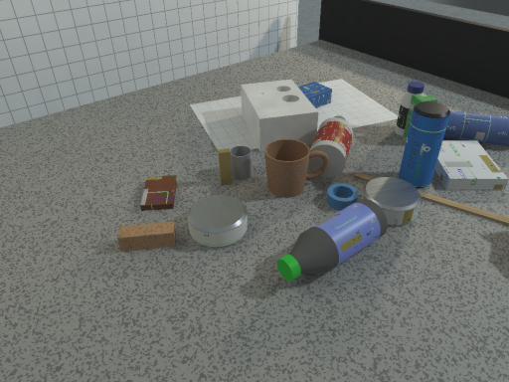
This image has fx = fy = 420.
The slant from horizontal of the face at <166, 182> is 0°.
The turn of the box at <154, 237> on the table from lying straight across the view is 7°.
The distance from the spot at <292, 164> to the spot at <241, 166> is 4 inches.
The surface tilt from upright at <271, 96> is 90°.
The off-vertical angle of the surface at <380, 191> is 90°.
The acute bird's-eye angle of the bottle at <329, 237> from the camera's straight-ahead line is 53°.
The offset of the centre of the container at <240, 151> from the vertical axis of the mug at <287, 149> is 3 inches.
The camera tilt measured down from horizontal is 36°.
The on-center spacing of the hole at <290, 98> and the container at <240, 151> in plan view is 7 inches.
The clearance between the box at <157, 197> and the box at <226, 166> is 3 inches.
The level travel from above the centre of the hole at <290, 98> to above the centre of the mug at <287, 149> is 8 inches.
